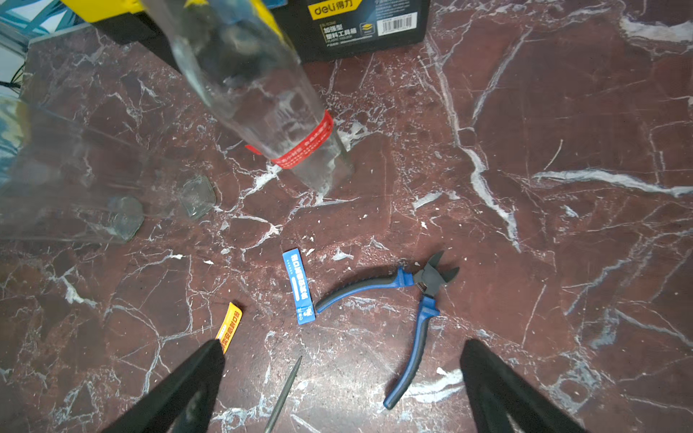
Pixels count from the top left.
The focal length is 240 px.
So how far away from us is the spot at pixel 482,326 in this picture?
0.244 m

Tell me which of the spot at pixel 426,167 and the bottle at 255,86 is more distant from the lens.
The spot at pixel 426,167

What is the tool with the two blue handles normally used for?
It is normally used for cutting wire.

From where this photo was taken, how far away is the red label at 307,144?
0.176 m

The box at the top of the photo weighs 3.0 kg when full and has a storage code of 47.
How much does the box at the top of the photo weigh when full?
The box weighs 3.0 kg when full.

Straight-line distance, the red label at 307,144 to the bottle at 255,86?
0.058 m

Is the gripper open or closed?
The gripper is open

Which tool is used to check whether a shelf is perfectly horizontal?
A spirit level

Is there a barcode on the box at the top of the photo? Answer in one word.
Yes

